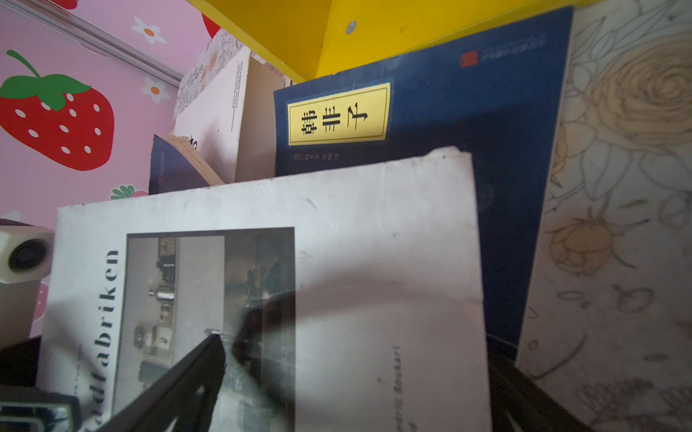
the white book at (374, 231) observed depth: 85 mm.
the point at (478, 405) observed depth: 69 mm.
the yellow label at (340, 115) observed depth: 160 mm.
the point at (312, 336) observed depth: 93 mm.
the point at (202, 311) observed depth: 117 mm.
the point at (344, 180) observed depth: 90 mm.
